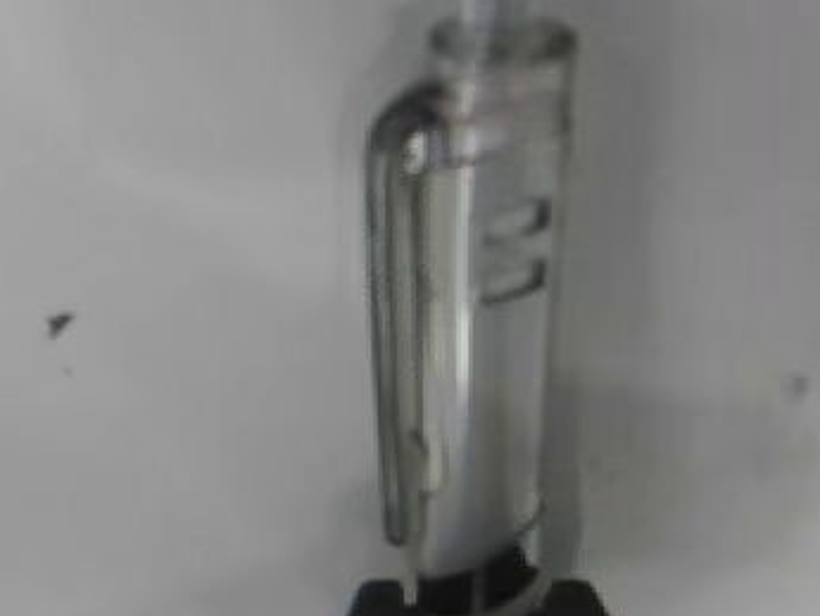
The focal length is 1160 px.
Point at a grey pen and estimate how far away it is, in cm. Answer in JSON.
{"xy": [467, 160], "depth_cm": 9.0}
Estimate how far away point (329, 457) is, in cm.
11.3
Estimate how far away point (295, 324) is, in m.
0.104
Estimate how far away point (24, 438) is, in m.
0.111
